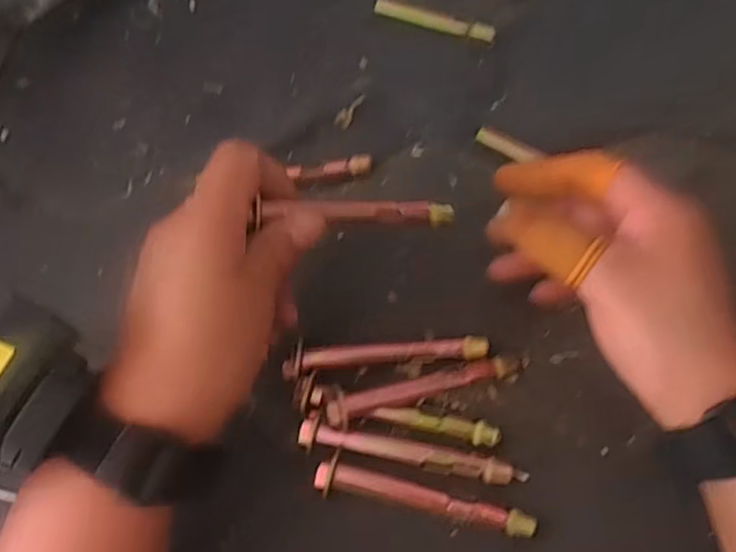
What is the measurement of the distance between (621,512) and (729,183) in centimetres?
20.3

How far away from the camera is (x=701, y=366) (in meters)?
0.223

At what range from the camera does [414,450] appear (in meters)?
0.298

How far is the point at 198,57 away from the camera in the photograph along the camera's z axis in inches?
15.93

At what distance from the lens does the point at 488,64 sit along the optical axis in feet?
1.299

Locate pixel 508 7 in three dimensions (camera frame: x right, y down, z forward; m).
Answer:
(0.096, -0.183, 0.411)

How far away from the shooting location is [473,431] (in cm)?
29.8

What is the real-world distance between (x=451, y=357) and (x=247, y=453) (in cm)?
11.4

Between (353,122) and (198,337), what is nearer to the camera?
(198,337)

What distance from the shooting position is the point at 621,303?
0.773ft

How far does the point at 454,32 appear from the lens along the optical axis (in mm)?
400

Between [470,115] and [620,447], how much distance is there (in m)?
0.212

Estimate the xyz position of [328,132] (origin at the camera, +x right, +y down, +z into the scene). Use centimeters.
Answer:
(-2.5, -9.1, 38.0)

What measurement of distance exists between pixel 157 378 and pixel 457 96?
260 millimetres

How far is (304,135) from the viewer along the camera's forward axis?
38.0 centimetres

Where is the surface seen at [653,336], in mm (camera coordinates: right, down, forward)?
(109, 23, 229)

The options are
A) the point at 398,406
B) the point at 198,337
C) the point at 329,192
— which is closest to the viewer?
the point at 198,337

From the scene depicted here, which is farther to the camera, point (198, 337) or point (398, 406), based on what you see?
point (398, 406)

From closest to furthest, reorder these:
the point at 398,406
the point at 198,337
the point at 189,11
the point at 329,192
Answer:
the point at 198,337 < the point at 398,406 < the point at 329,192 < the point at 189,11

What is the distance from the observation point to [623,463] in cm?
29.8

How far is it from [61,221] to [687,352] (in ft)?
1.129

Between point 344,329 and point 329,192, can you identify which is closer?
point 344,329

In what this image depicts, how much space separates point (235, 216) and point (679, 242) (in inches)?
7.01
